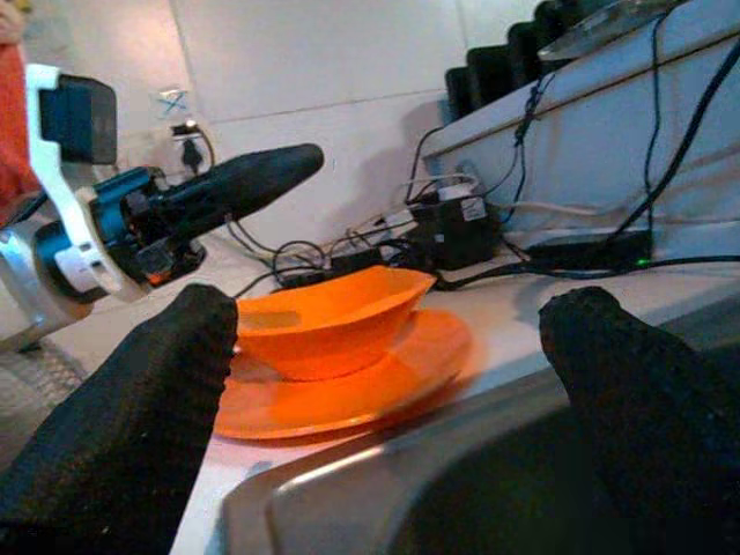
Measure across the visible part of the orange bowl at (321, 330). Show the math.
Real size ~ 12.2 cm
Endpoints: (245, 350), (414, 307)
Size in the image = sqrt((414 - 245)**2 + (350 - 307)**2) = 174 px
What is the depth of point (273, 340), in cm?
29.6
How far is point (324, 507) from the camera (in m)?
0.208
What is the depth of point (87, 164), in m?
0.240
